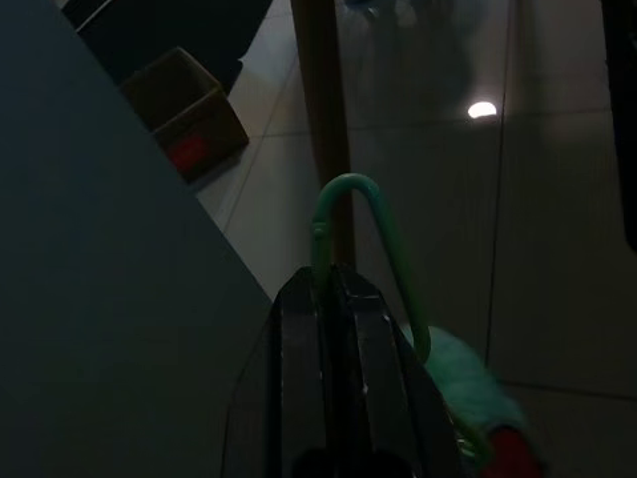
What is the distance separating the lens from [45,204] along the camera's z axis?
1.374 ft

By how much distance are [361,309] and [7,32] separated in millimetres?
414

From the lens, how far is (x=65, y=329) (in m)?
0.44

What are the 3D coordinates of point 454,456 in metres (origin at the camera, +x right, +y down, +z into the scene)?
(0.017, 0.027, 0.069)

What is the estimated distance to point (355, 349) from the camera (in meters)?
0.08

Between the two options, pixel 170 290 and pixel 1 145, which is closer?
pixel 1 145

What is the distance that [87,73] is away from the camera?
455 mm

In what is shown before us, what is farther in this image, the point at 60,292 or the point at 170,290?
the point at 170,290

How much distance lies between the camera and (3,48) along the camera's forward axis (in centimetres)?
37.8

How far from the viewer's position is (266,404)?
0.07 m

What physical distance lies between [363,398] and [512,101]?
1.21 meters

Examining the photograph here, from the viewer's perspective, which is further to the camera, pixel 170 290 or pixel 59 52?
pixel 170 290

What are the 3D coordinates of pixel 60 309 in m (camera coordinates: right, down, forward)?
(-0.214, 0.059, 0.434)

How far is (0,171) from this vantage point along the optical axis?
0.38 meters

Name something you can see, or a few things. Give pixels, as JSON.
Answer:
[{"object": "green-ringed keychain", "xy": [370, 221]}]

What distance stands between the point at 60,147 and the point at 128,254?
0.408 ft

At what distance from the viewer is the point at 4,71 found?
0.38 m
